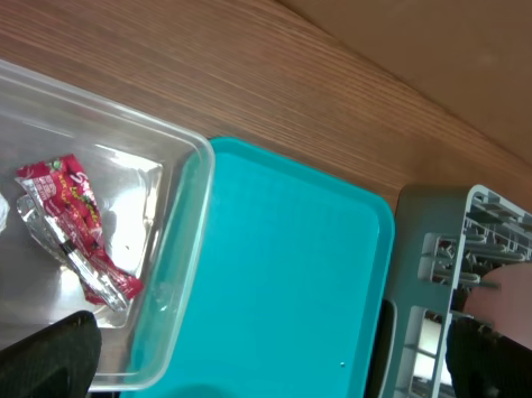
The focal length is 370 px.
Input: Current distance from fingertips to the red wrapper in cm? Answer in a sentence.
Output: It measures 26.2cm.
